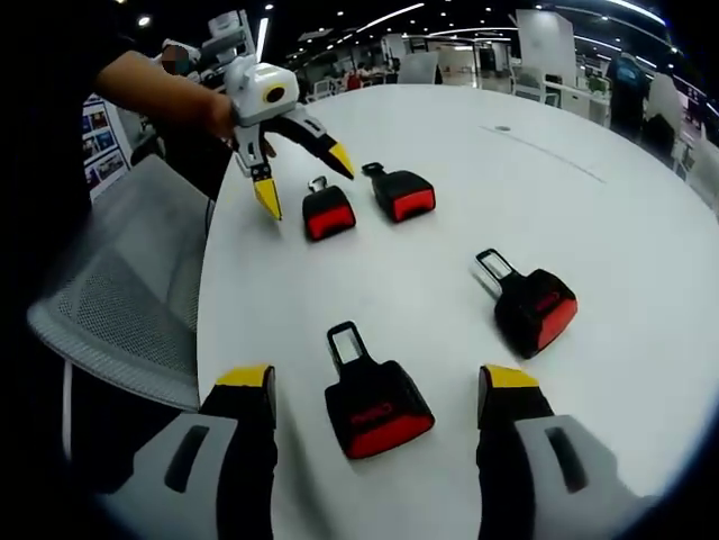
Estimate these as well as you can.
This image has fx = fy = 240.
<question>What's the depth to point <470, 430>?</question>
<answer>Around 0.100 meters</answer>
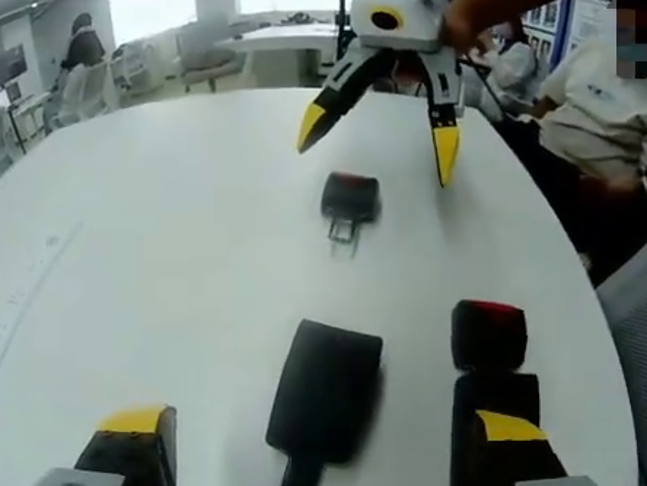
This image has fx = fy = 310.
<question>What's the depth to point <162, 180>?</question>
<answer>Around 0.333 meters</answer>
